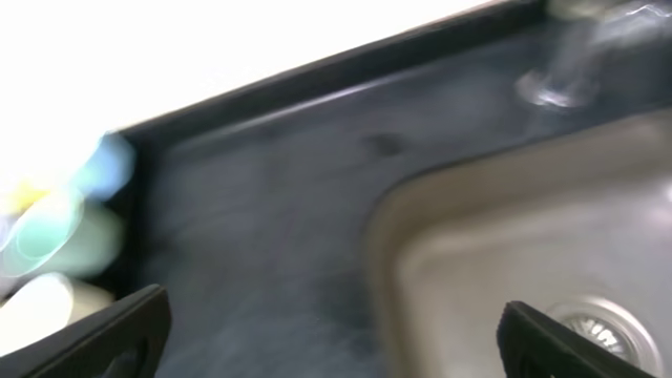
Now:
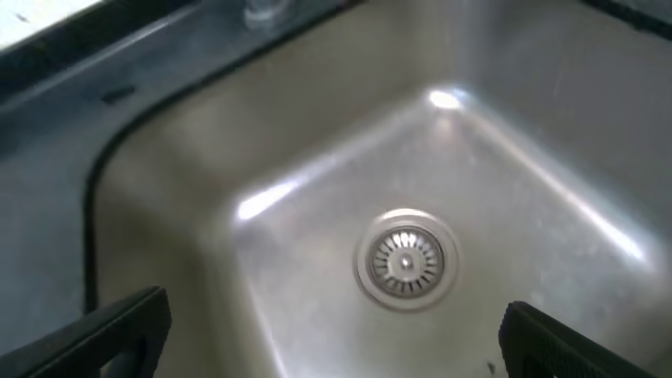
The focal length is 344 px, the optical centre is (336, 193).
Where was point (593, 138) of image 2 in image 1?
out of view
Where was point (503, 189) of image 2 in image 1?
out of view
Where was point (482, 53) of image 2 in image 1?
out of view
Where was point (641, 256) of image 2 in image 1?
out of view
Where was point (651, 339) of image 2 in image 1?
out of view
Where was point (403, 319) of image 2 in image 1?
out of view
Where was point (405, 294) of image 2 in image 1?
out of view
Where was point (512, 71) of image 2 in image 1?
out of view
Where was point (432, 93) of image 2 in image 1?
out of view
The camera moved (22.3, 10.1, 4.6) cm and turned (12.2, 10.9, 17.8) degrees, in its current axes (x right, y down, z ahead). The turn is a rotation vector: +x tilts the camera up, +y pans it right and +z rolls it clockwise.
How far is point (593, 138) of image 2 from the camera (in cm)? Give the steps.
In image 1: out of view, so can't triangulate
Depth ≈ 31.3 cm
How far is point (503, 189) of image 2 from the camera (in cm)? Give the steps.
In image 1: out of view, so can't triangulate
Depth ≈ 35.5 cm
